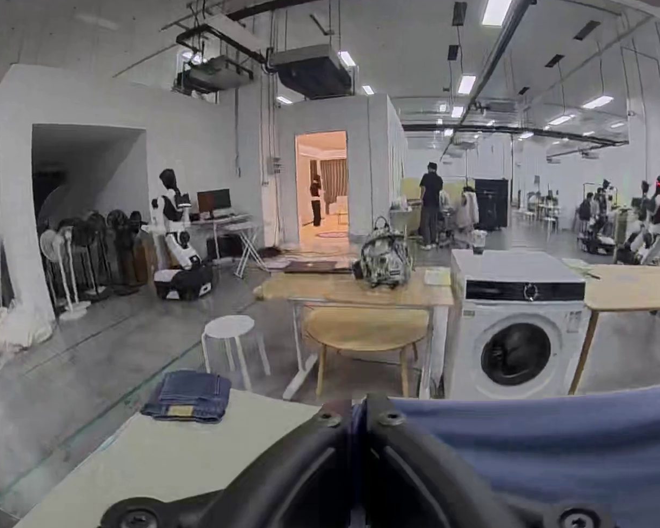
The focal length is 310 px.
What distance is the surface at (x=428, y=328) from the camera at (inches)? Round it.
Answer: About 62 inches from the camera.
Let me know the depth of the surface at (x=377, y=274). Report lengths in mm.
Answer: I'd say 1512 millimetres.
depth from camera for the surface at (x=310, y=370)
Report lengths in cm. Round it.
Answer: Its depth is about 197 centimetres.
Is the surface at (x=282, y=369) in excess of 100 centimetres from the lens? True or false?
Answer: True
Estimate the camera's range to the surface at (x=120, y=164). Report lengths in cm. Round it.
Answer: Roughly 427 centimetres.
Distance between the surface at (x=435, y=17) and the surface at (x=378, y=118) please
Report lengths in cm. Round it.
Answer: The distance is about 303 centimetres.
